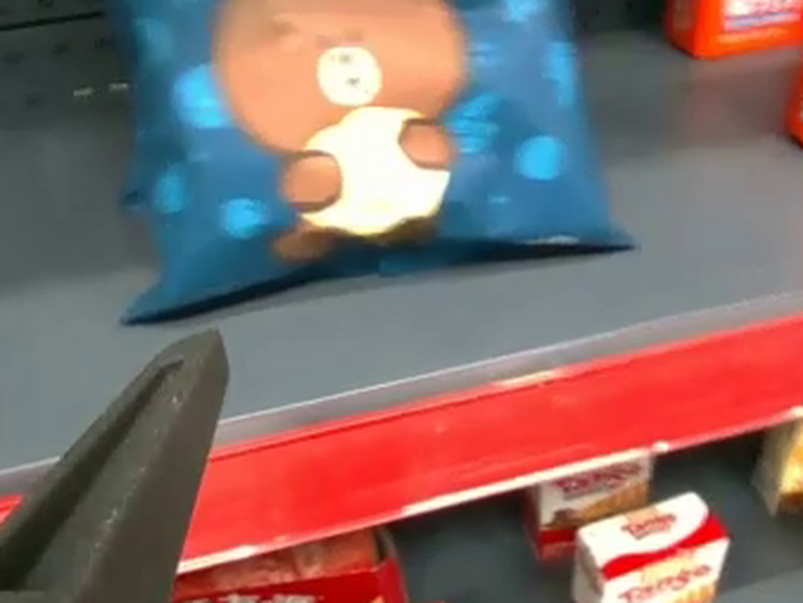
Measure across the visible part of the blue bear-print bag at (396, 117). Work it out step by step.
True span ≈ 16.7 cm
Edges: (137, 137), (582, 104)
Span in pixels = √((582 − 137)² + (137 − 104)²) = 446 px
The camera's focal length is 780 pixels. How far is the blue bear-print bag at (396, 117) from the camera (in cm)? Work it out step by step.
Distance from the camera = focal length × true span / span in pixels = 780 × 16.7 / 446 = 29.2 cm
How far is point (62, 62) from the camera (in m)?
0.449
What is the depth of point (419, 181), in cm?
28.0
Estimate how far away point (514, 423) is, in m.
0.282
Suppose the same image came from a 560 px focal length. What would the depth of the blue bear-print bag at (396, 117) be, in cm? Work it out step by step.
Distance from the camera = focal length × true span / span in pixels = 560 × 16.7 / 446 = 21.0 cm
